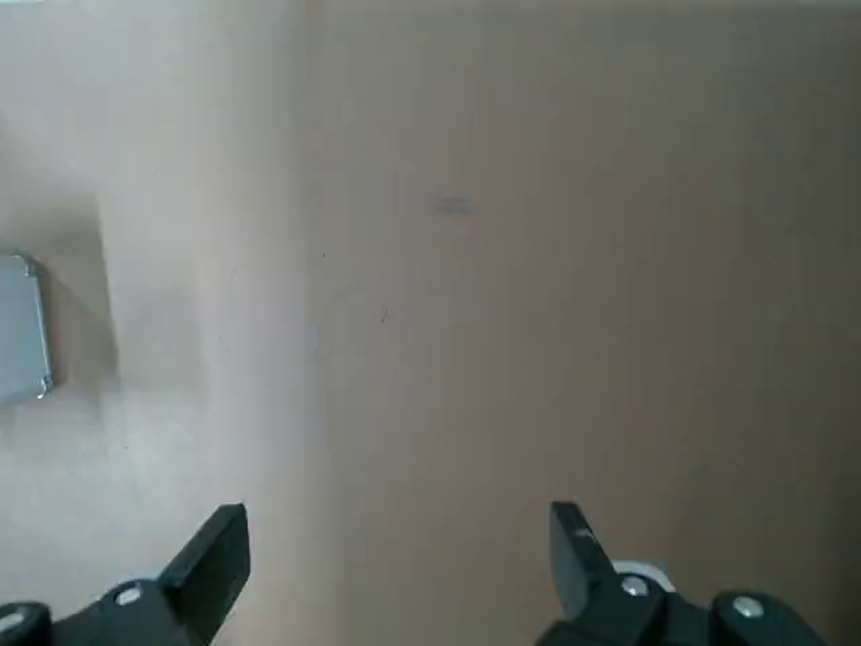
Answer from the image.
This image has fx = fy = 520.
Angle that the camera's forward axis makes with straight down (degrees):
6
